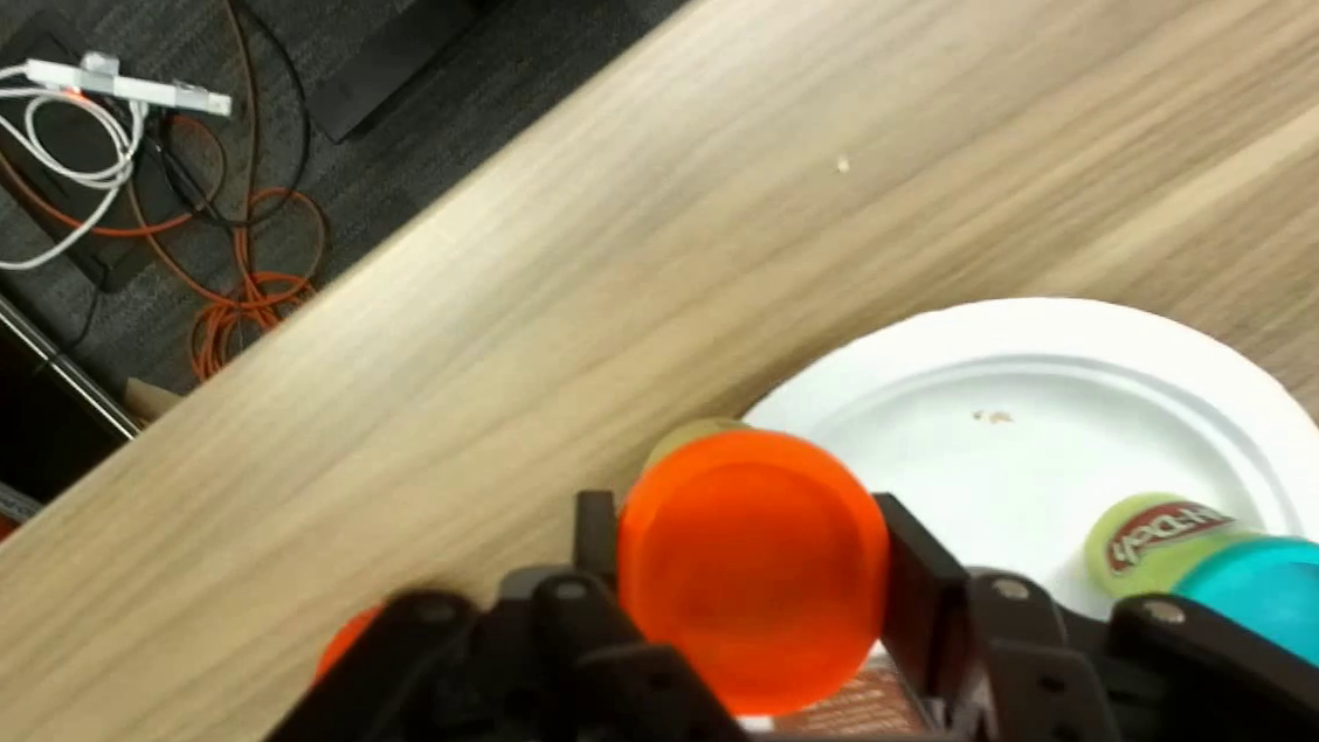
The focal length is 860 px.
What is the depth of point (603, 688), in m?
0.10
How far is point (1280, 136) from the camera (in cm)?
23.4
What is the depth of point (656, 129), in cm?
23.9
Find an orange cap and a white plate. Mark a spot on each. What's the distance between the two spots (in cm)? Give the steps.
Orange cap: pixel (751, 521), depth ≈ 14.9 cm
White plate: pixel (1016, 410), depth ≈ 25.5 cm
Gap across the image ≈ 10.2 cm
Depth gap = 25.5 - 14.9 = 10.6 cm
Total distance = √(gap across the image² + depth gap²) = √(10.2² + 10.6²) = 14.7 cm
